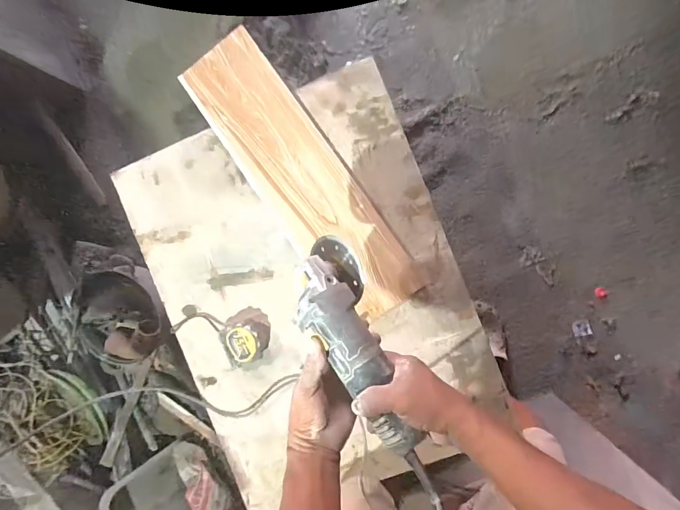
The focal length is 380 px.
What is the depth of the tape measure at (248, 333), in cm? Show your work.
Edges: (247, 307), (247, 364)
Actual size ≈ 11.3 cm
Size in the image = 364 - 307 = 57 px
Distance = focal length · actual size / size in the image = 380 · 11.3 / 57 = 75.3 cm
